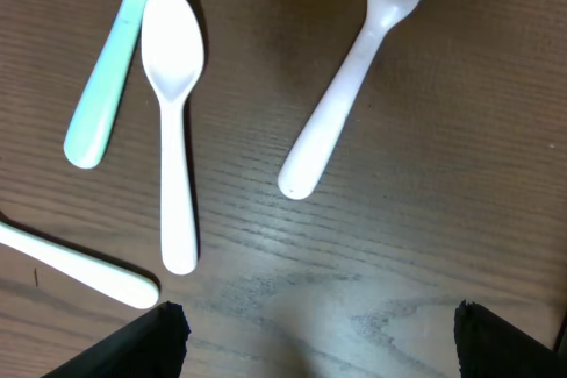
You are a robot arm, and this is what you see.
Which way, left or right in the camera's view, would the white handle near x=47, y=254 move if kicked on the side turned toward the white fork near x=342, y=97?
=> left
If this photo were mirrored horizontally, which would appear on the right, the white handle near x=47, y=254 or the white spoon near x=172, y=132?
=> the white handle
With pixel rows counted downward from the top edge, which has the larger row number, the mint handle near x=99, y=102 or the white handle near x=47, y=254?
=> the white handle
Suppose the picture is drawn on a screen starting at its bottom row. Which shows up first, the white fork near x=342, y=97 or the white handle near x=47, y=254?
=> the white handle
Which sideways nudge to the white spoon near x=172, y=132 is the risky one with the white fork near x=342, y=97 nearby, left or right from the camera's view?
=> right
